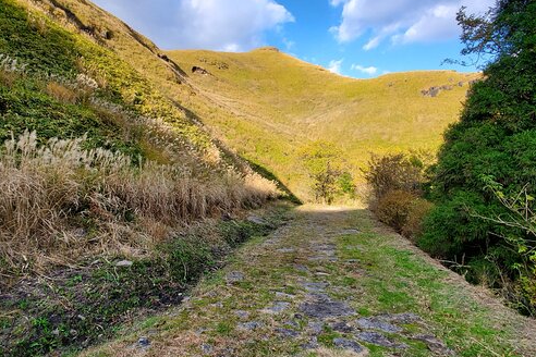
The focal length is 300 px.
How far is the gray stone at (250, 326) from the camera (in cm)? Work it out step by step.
Opposite edges: (239, 326), (259, 324)
Actual size ≈ 17.6 cm
Apparent size = sqrt((259 - 239)^2 + (326 - 324)^2) = 20 px
Distance from the camera = focal length * actual size / apparent size = 300 * 17.6 / 20 = 264.0 cm
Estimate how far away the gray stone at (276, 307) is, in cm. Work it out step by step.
Opposite edges: (263, 312), (290, 303)
Actual size ≈ 29.3 cm
Apparent size = sqrt((290 - 263)^2 + (312 - 303)^2) = 28 px
Distance from the camera = focal length * actual size / apparent size = 300 * 29.3 / 28 = 313.9 cm
